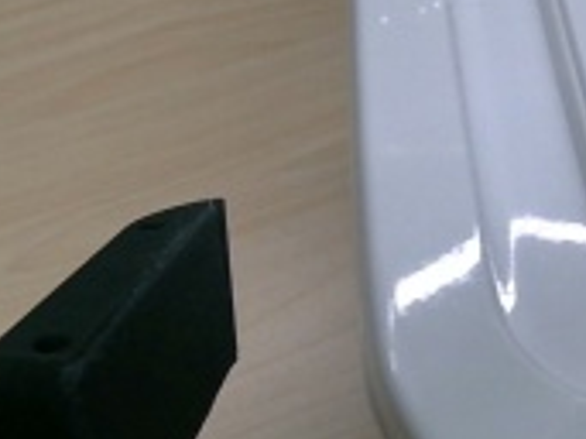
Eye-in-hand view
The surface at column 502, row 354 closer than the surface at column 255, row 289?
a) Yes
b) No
a
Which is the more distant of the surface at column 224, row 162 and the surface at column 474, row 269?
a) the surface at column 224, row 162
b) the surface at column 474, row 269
a
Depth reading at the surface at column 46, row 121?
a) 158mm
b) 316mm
b
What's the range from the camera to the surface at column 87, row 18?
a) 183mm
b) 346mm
b
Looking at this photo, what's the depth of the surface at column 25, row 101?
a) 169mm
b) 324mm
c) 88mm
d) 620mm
b
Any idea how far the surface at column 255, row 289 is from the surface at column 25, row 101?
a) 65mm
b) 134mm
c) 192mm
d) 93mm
b
